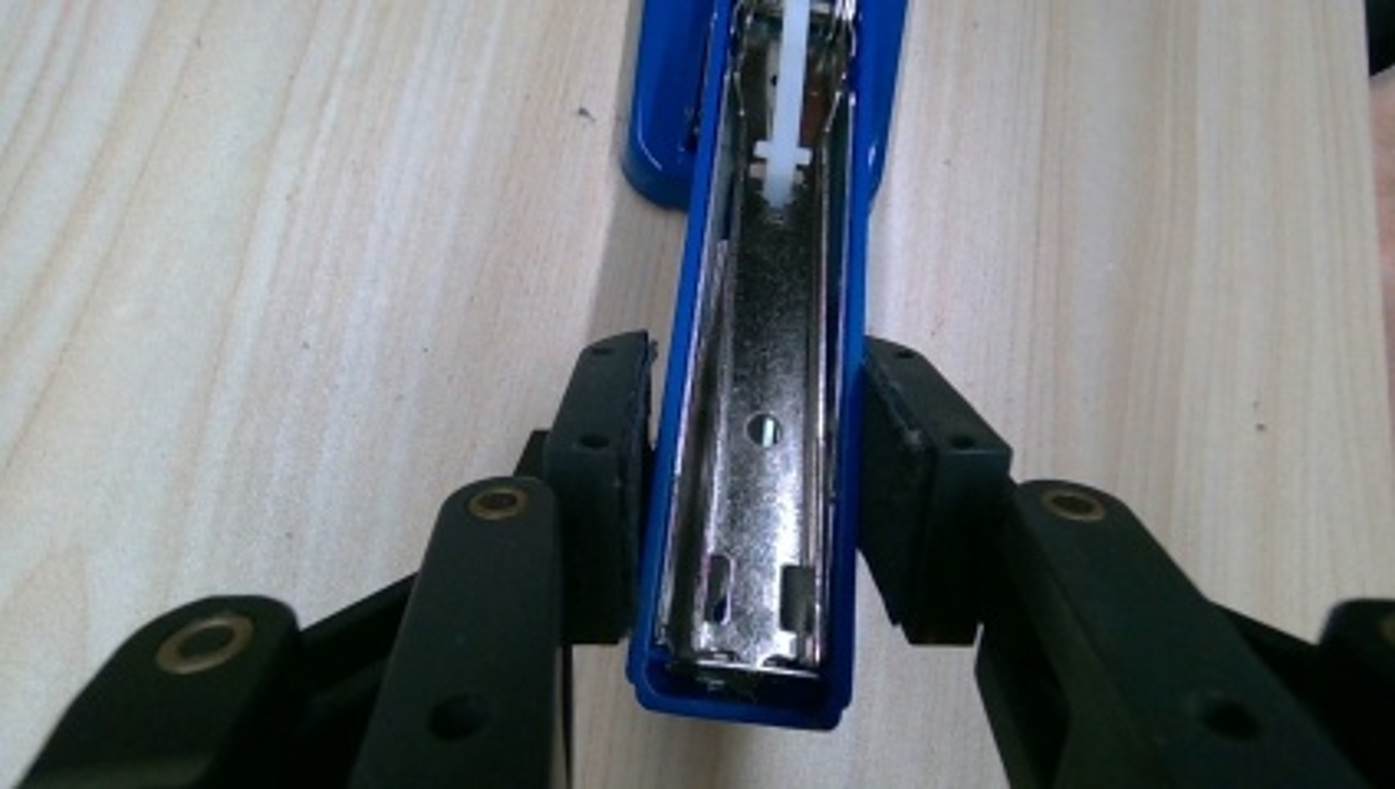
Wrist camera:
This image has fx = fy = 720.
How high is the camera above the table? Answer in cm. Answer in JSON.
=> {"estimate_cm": 12.7}
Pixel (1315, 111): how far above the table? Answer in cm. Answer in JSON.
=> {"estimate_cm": 0.0}
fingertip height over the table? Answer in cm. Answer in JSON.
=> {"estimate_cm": 1.9}
